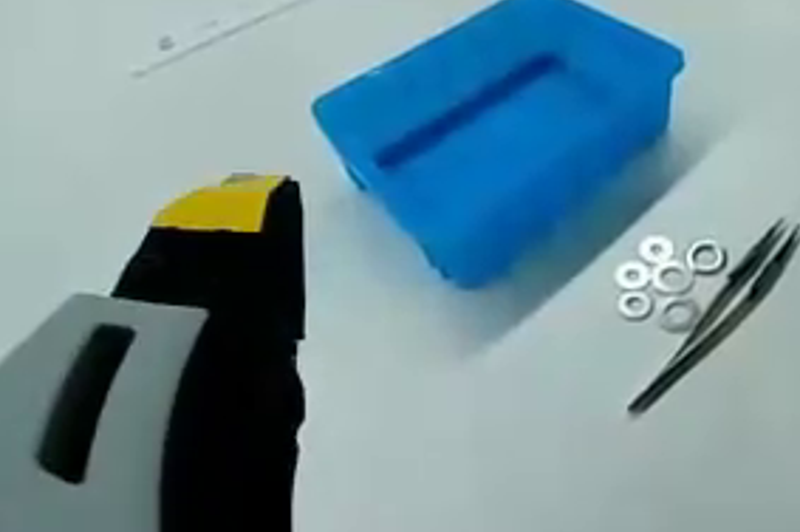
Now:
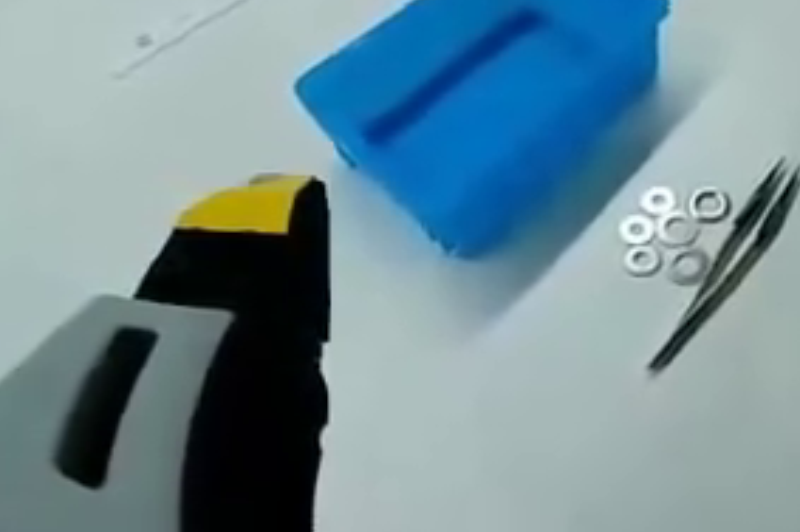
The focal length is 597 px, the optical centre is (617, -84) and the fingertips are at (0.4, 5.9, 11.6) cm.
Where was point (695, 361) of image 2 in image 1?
[678, 404]
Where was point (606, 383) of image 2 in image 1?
[595, 416]
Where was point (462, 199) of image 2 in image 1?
[467, 231]
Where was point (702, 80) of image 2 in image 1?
[710, 137]
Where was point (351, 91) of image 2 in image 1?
[368, 117]
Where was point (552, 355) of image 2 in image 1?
[540, 387]
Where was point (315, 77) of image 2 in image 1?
[333, 100]
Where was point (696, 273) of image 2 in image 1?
[687, 321]
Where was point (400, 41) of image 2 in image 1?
[420, 72]
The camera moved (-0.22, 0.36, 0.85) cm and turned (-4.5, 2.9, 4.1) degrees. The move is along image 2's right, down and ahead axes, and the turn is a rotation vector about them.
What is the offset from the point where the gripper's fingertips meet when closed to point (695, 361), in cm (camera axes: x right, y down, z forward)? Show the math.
In image 1: (678, 404)
Lens distortion: too large to triangulate
Depth by eye ~ 18.3 cm
Right of the camera ~ 3.0 cm
Down from the camera ~ 17.2 cm
Offset = (right, down, depth) - fingertips = (3.0, 17.2, 18.3) - (0.4, 5.9, 11.6) = (2.6, 11.3, 6.7) cm
Between the fingers? no
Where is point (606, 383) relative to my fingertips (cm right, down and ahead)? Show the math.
In image 1: (595, 416)
Lens distortion: too large to triangulate
Depth by eye ~ 17.7 cm
Right of the camera ~ -0.4 cm
Down from the camera ~ 17.8 cm
Offset = (right, down, depth) - fingertips = (-0.4, 17.8, 17.7) - (0.4, 5.9, 11.6) = (-0.8, 11.9, 6.1) cm
Between the fingers? no
